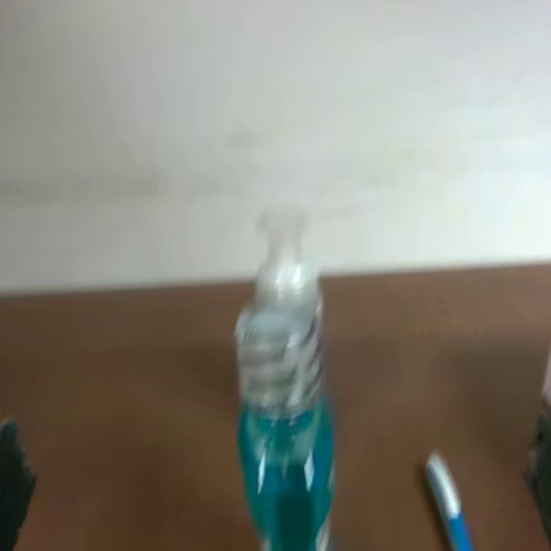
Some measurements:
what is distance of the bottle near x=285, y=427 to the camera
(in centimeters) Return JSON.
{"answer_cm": 18.9}
